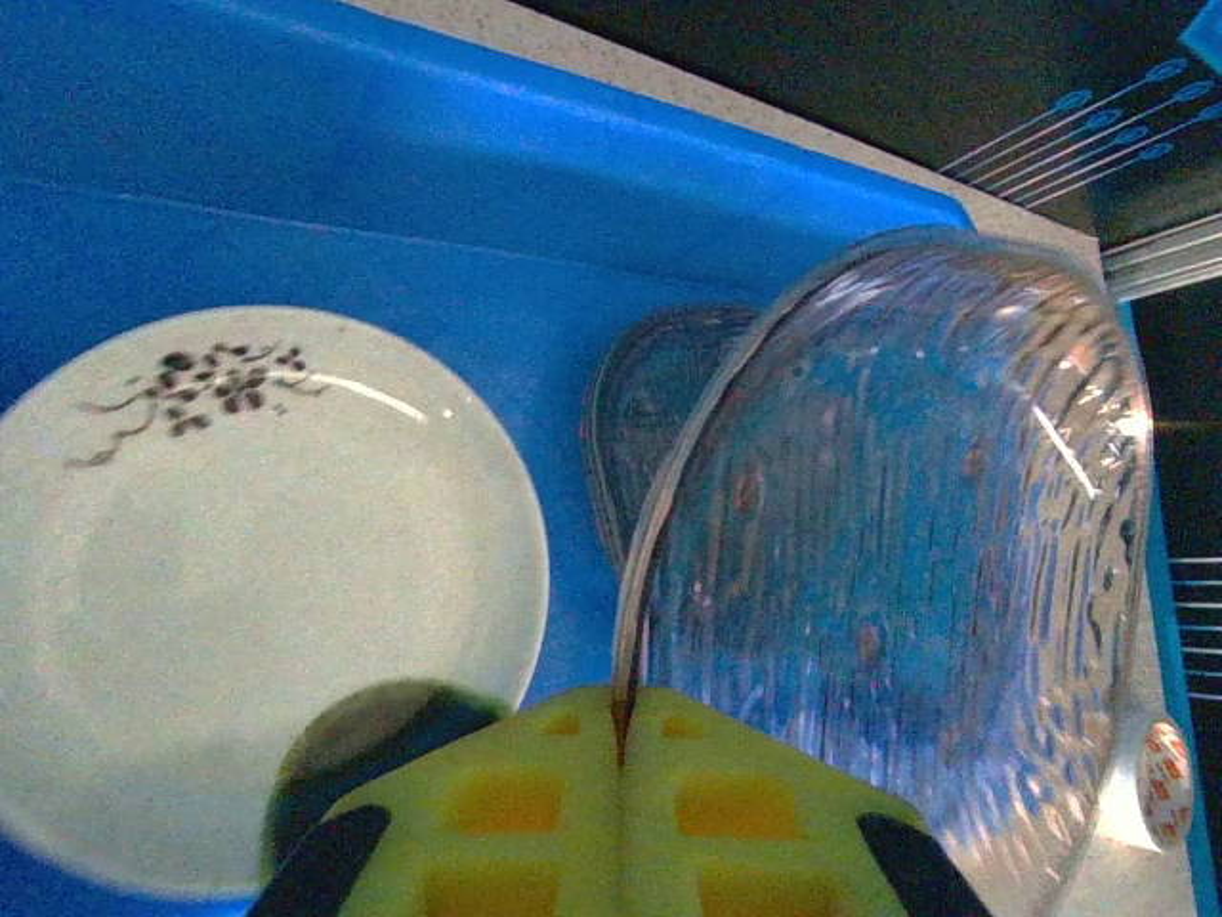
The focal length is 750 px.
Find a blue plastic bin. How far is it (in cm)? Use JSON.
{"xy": [499, 209], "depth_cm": 25.4}
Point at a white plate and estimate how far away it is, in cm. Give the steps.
Position in the image: (243, 564)
Edge pixels: (273, 308), (273, 776)
Size in pixels = 776 - 308 = 468 px
Real size: about 12.6 cm
Distance = focal length * real size / size in pixels = 750 * 12.6 / 468 = 20.2 cm
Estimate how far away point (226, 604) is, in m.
0.198
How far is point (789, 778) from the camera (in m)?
0.068
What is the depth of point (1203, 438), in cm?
61.1
